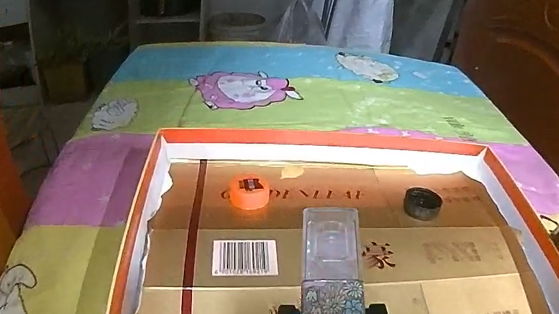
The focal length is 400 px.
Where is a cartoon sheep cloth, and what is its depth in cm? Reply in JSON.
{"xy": [243, 86], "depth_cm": 44.4}
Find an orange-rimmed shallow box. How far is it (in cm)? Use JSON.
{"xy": [319, 139], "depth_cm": 32.8}
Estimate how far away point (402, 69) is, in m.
0.58
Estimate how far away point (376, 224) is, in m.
0.29
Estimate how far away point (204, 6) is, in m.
1.46
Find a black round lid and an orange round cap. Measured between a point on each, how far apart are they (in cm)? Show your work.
Black round lid: at (423, 203), depth ≈ 30.4 cm
Orange round cap: at (247, 192), depth ≈ 28.1 cm
Gap across the image ≈ 13.3 cm
Depth gap = 30.4 - 28.1 = 2.3 cm
Distance = sqrt(gap across the image^2 + depth gap^2) = sqrt(13.3^2 + 2.3^2) = 13.5 cm
